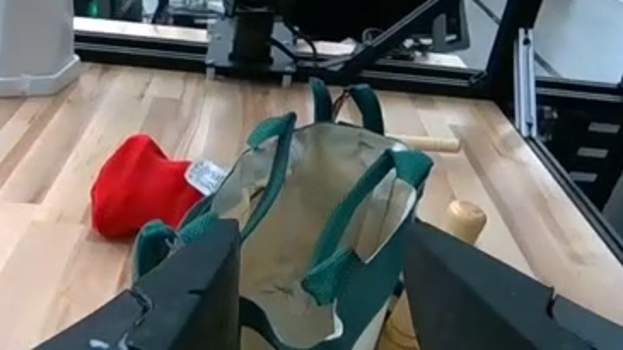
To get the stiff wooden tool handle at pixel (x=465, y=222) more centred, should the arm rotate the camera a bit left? no
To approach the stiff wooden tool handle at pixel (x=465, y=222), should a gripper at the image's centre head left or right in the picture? right
